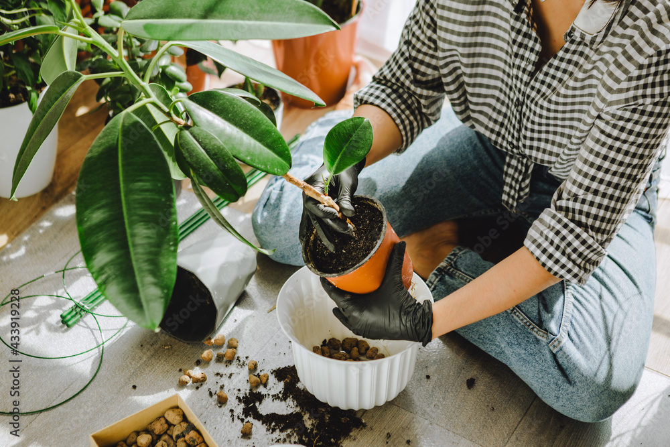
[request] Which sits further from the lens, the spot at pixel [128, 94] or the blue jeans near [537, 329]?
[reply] The spot at pixel [128, 94] is further.
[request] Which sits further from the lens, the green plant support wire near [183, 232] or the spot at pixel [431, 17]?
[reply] The green plant support wire near [183, 232] is further.
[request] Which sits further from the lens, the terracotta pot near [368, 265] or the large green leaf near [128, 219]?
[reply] The terracotta pot is further.
